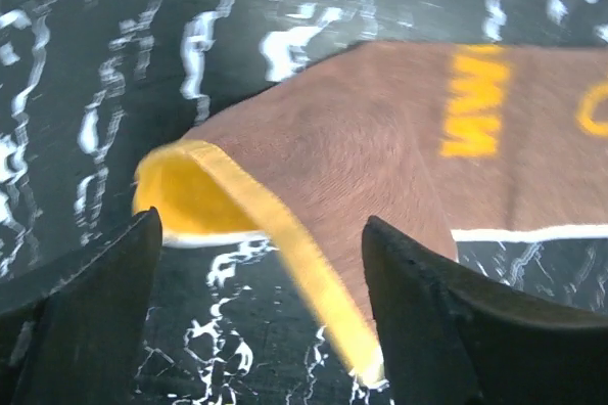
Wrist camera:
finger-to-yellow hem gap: 13.7 centimetres
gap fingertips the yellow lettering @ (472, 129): 19.6 centimetres
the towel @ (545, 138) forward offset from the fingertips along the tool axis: 11.9 centimetres
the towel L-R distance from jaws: 18.6 centimetres to the right
